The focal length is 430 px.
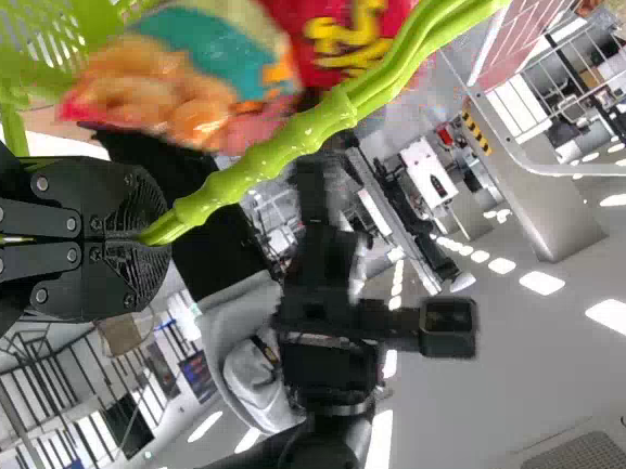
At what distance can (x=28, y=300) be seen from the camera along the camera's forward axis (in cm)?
14.0

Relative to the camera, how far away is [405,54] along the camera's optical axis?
0.539ft

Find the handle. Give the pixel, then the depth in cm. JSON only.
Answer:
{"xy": [330, 115], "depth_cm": 16.9}

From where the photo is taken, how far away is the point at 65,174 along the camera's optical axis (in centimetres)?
15.1

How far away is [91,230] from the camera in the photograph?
16.1 centimetres

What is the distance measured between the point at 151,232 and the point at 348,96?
0.103 m

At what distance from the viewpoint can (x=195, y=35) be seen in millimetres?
200

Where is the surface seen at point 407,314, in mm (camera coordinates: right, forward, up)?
(77, 349, -66)

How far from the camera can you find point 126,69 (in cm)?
19.8

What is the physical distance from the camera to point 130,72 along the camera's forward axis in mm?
198

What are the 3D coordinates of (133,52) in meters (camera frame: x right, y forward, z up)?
(-0.084, 0.200, 0.086)

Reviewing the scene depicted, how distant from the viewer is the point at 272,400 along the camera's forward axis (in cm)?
134.6
